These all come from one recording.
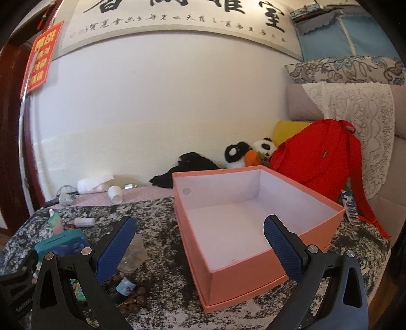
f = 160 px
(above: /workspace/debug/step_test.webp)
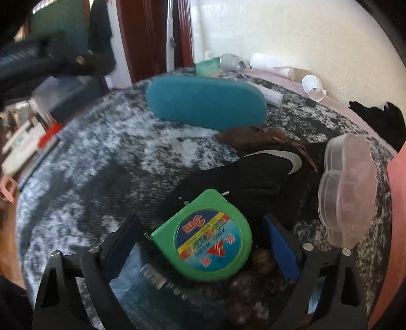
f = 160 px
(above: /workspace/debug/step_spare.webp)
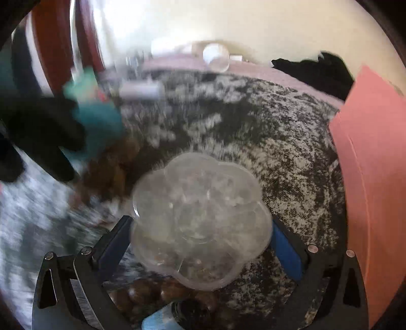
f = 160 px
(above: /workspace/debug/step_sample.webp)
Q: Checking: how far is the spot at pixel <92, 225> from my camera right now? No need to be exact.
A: Around 10 centimeters.
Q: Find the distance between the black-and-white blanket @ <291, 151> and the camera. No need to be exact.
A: Around 14 centimeters.
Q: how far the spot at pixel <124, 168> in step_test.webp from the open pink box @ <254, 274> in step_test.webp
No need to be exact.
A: Around 72 centimeters.
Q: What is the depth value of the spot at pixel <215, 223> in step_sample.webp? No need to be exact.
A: Around 10 centimeters.
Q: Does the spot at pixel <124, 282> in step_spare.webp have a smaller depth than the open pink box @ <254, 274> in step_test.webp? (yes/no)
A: Yes.
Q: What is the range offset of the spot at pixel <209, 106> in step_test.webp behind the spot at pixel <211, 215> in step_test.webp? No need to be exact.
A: Around 28 centimeters.
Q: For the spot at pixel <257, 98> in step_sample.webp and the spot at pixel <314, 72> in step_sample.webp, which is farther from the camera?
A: The spot at pixel <314, 72> in step_sample.webp.
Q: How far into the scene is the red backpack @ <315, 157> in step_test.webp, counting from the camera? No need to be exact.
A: Around 44 centimeters.
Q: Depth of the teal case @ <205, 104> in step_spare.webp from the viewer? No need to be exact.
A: Around 16 centimeters.
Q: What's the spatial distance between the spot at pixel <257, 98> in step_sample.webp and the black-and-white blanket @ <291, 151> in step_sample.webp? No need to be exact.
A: Around 10 centimeters.
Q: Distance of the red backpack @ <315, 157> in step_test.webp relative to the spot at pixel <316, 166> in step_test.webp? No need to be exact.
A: Around 3 centimeters.
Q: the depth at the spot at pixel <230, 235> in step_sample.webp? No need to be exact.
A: Around 10 centimeters.
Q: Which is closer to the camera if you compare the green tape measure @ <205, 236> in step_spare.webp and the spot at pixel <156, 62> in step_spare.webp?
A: The green tape measure @ <205, 236> in step_spare.webp.
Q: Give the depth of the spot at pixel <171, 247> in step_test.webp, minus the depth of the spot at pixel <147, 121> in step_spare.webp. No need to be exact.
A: 11 centimeters.
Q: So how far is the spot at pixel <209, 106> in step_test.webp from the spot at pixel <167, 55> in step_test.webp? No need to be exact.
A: Around 34 centimeters.
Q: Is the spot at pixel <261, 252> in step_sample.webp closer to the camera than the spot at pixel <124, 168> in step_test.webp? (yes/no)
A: Yes.
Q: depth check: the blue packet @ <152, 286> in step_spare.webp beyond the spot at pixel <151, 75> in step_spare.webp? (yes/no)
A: No.
